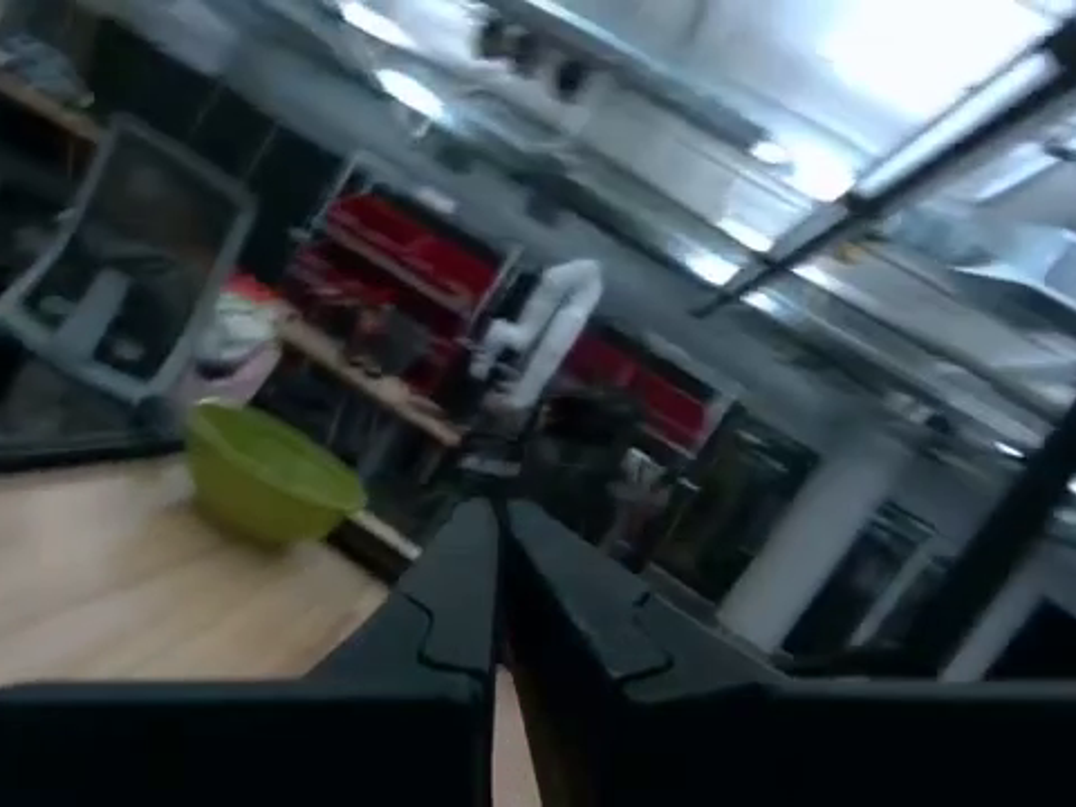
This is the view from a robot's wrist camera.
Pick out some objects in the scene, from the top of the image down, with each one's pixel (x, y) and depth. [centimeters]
red tool cabinet: [370, 243], 389.7 cm
wooden workbench: [299, 337], 275.7 cm
green bowl: [254, 474], 63.1 cm
white column: [830, 512], 435.6 cm

